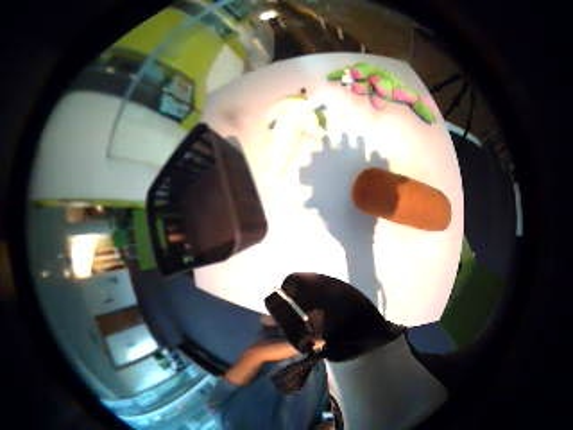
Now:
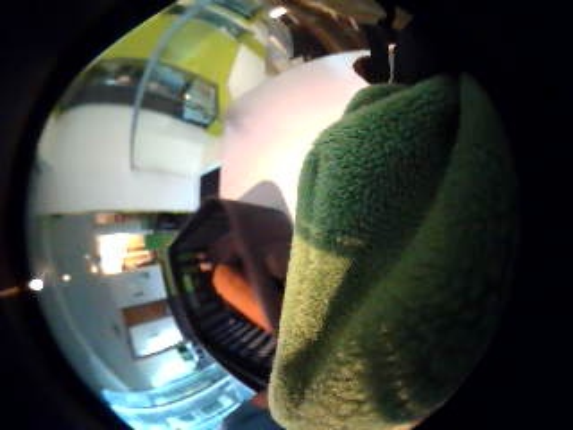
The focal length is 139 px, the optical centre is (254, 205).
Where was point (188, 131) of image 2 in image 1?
[163, 124]
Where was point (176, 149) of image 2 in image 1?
[149, 142]
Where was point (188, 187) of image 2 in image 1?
hidden
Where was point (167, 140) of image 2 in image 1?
[142, 133]
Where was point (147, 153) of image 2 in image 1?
[122, 143]
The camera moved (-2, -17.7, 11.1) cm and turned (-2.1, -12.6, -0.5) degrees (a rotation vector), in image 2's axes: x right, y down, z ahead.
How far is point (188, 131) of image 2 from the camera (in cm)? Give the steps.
In image 1: (163, 124)
Lens distortion: too large to triangulate
Depth ≈ 162.5 cm
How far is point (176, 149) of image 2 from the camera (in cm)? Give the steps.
In image 1: (149, 142)
Lens distortion: too large to triangulate
Depth ≈ 153.1 cm
